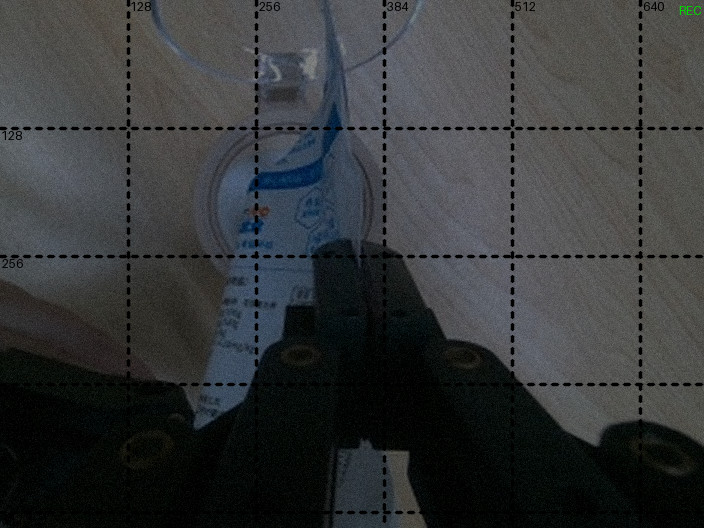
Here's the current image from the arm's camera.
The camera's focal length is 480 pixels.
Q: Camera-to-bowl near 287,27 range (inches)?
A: 11.1
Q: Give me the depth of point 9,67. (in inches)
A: 9.8
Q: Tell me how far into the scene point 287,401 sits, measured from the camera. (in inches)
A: 2.5
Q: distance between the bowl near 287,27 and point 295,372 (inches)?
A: 10.4
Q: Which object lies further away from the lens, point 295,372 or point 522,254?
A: point 522,254
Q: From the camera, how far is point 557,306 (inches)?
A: 12.5
